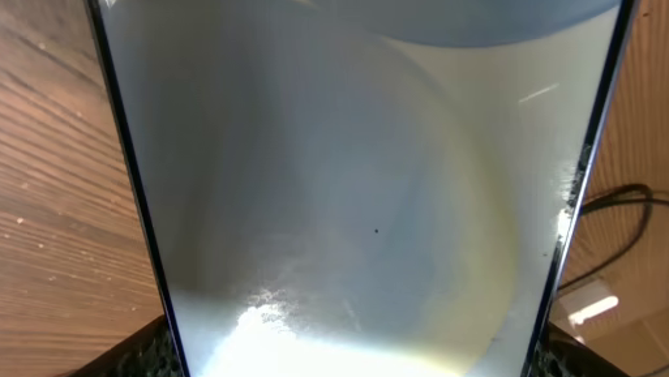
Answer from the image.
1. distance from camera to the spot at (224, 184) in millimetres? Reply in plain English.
Somewhere near 76 mm.
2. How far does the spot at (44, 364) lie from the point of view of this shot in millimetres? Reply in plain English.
It's roughly 286 mm from the lens.
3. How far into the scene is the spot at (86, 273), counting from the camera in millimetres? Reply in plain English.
About 221 mm.
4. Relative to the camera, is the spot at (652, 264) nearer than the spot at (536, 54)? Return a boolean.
False
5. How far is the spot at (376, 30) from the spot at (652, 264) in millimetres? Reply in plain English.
I'd say 578 mm.
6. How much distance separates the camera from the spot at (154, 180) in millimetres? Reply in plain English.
77 mm.
